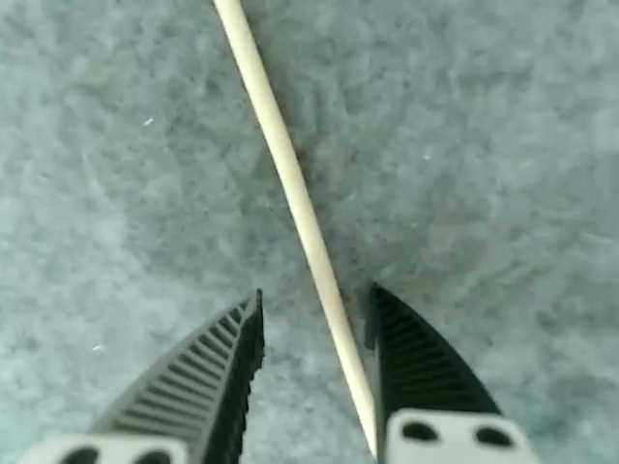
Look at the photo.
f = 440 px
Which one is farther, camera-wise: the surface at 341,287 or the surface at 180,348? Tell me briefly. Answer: The surface at 341,287 lies farther out.
